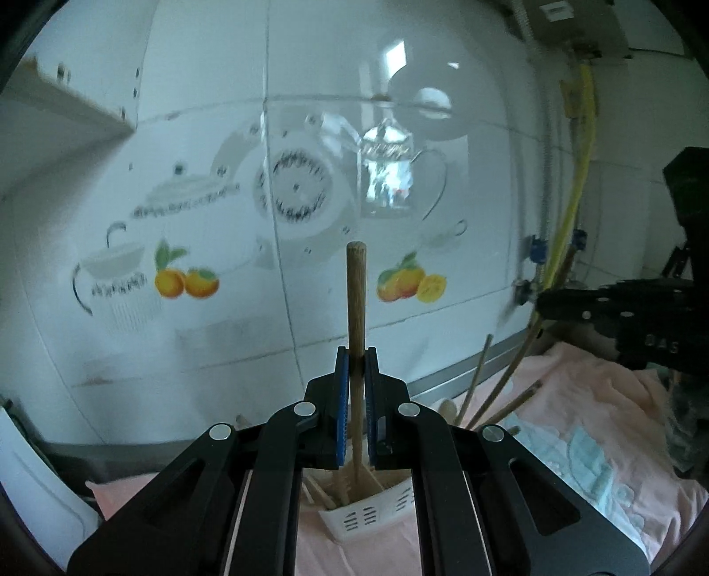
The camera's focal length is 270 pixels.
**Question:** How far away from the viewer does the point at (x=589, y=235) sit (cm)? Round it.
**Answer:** about 45 centimetres

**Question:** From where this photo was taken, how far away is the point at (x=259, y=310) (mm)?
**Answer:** about 256 millimetres

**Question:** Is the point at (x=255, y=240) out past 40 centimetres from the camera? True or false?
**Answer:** false

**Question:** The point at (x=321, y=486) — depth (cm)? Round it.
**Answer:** about 21 centimetres

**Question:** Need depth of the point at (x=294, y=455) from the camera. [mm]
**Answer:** about 60 millimetres

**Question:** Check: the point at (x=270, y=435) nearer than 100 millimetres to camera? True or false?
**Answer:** true

